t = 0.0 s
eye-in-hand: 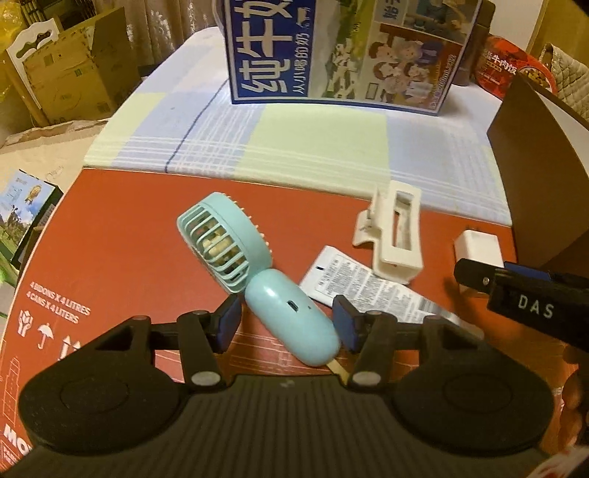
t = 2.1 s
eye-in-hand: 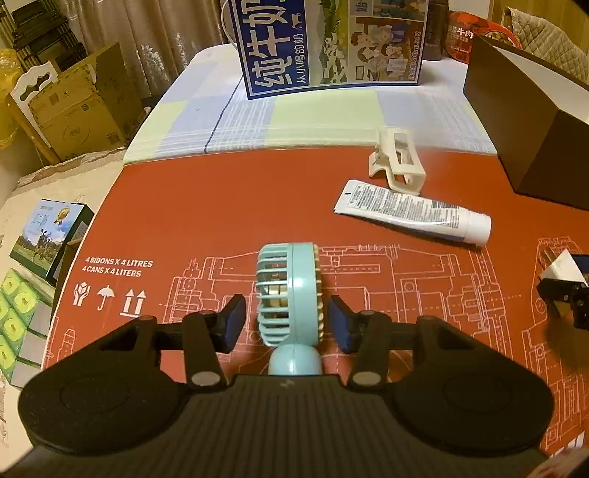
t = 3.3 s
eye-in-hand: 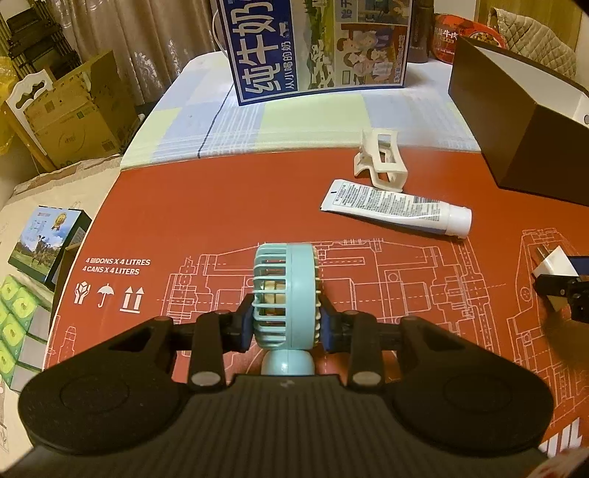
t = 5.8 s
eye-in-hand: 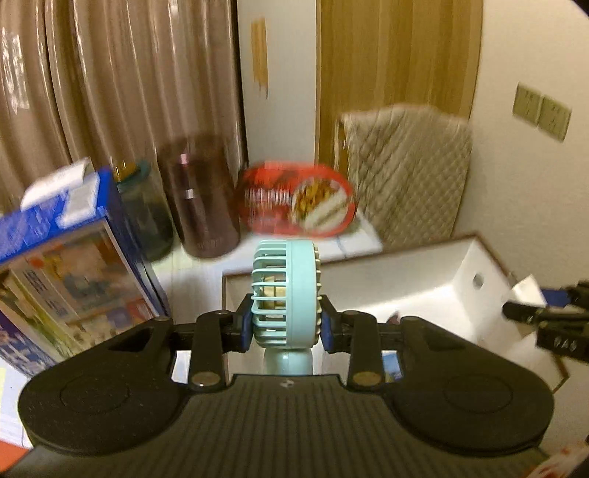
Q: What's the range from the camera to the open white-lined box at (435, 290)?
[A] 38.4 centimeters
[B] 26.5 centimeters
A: A
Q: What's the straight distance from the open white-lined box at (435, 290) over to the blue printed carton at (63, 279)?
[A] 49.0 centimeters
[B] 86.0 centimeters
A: A
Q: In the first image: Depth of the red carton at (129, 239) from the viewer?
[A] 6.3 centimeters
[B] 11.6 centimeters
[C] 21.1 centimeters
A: C
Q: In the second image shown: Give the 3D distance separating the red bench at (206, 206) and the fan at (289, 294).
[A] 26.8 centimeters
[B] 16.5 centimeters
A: B
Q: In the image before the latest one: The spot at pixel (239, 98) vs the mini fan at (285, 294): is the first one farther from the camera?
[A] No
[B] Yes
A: B
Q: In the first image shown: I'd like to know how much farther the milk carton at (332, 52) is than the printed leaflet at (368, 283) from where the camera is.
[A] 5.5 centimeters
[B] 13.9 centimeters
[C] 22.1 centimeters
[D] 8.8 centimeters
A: A
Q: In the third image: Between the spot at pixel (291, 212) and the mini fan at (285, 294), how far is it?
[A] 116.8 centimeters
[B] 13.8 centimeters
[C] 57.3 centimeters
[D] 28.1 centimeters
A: B
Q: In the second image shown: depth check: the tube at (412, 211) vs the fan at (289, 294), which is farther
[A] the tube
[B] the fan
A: A
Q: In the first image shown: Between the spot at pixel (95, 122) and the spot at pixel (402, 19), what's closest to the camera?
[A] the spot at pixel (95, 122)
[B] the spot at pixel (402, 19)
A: B
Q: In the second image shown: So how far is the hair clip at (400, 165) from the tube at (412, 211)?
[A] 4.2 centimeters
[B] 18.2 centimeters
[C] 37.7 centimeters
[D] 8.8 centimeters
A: A
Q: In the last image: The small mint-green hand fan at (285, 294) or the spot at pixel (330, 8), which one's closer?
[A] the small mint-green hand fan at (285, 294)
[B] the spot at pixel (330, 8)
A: A
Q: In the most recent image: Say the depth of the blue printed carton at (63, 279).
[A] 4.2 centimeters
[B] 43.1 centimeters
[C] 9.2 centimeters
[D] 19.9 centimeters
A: D
